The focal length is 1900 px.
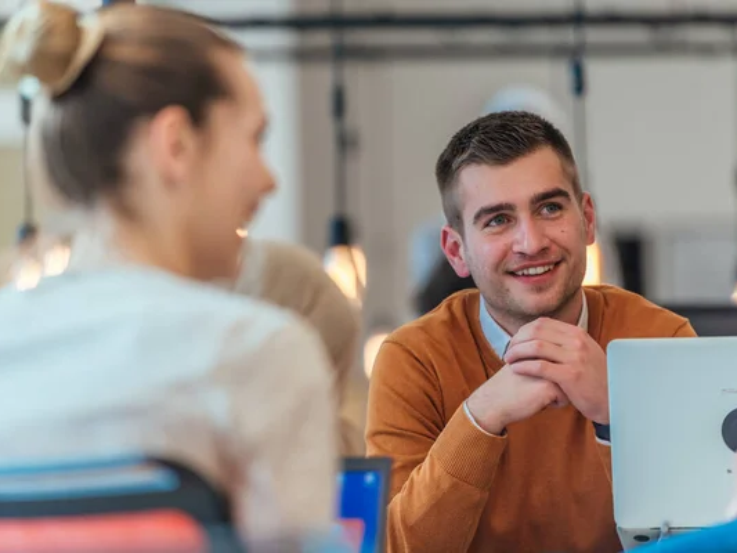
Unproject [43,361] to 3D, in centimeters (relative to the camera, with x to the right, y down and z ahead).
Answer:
(-28, 7, 161)

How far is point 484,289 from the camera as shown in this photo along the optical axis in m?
3.33

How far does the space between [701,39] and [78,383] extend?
11.8m

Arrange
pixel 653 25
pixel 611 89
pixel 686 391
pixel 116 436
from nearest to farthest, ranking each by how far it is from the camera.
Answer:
1. pixel 116 436
2. pixel 686 391
3. pixel 653 25
4. pixel 611 89

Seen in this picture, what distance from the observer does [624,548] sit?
9.01ft

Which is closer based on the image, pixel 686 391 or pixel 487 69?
pixel 686 391

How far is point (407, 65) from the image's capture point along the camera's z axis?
43.3 feet

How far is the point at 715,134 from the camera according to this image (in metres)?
13.0

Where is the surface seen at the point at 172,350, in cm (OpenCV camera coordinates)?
(-16, 6, 158)

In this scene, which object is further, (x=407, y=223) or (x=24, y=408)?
(x=407, y=223)

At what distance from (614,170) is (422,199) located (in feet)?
4.32

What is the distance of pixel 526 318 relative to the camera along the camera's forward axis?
3.29 metres

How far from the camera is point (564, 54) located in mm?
12485

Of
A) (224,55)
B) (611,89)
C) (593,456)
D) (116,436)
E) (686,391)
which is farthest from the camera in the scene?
(611,89)

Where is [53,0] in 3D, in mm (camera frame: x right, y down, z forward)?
(-340, -297, 2043)

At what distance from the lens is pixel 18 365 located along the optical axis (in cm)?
162

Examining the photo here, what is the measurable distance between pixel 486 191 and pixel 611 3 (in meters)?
9.86

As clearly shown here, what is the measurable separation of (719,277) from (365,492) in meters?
10.9

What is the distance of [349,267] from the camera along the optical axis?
7310 millimetres

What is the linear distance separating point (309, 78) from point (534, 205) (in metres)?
9.86

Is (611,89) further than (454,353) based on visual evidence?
Yes

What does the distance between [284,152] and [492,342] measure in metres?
9.08

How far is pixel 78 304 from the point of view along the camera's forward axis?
5.39 ft
